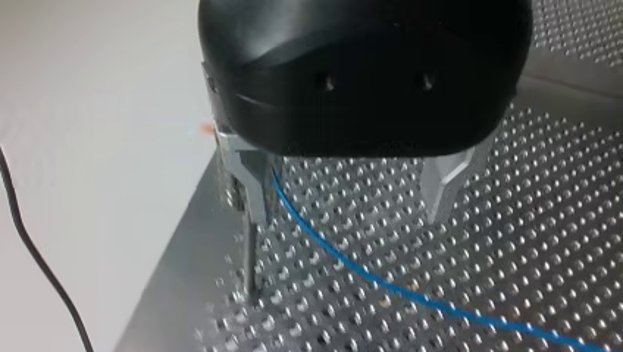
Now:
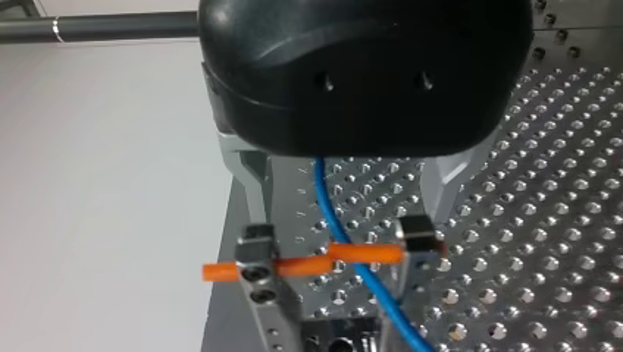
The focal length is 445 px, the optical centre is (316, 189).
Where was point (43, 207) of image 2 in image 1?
[99, 95]
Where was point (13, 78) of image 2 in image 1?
out of view
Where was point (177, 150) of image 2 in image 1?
[201, 82]
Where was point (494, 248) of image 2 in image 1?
[388, 204]
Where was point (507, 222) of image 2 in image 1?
[404, 191]
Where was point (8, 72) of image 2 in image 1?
out of view
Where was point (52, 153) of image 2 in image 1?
[111, 58]
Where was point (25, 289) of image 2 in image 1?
[79, 145]
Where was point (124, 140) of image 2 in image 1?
[165, 63]
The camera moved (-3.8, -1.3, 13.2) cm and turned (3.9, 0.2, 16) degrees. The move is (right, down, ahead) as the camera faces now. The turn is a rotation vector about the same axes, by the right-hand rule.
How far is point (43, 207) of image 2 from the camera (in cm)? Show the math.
Match in image 1: (99, 95)
Lens distortion: small
Without the rotation = (99, 95) rotated by (-3.9, -0.2, -16) degrees = (85, 189)
Parallax in x = 85 − 43 = 42 px
Pixels from centre = 85 − 316 = -231 px
Depth = (focal length × move right − pixels from centre × move ahead) / parallax = (445 × (-3.8) − (-231) × 13.2) / 42 = (-1691 − (-3049.2)) / 42 = 1358.2 / 42 = 32.3 cm
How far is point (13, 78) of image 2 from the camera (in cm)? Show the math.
Match in image 1: out of view, so can't triangulate
Estimated depth ≈ 45.6 cm
